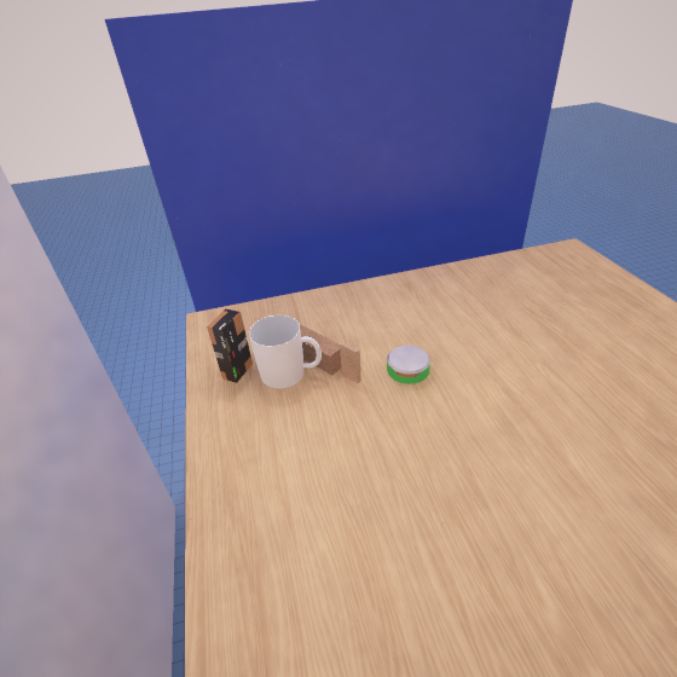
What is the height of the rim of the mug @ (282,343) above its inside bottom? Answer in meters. 0.110 m.
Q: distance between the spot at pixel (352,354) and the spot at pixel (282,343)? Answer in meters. 0.133 m.
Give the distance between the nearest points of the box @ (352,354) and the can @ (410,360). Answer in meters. 0.056 m.
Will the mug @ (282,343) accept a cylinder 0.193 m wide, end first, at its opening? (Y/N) N.
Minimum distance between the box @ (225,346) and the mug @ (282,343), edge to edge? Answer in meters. 0.026 m.
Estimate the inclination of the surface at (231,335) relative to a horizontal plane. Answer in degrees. 90°.
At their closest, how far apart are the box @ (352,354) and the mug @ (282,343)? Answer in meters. 0.036 m.
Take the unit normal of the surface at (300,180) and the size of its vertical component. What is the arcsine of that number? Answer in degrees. 0°.
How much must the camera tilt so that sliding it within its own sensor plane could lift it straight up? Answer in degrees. 38°.
